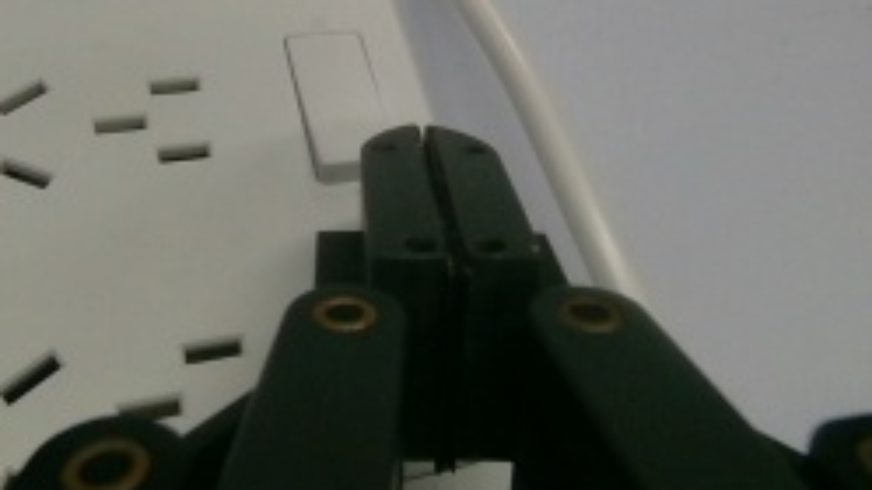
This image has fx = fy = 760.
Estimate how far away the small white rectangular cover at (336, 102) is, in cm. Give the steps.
Real size: about 1.3 cm
Edge pixels: (304, 111), (376, 93)
Apparent size = sqrt((376 - 304)^2 + (111 - 93)^2) = 74 px
Depth = focal length * real size / apparent size = 760 * 1.3 / 74 = 13.4 cm
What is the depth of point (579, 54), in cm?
17.7
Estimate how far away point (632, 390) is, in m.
0.062
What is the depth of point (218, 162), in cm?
11.7
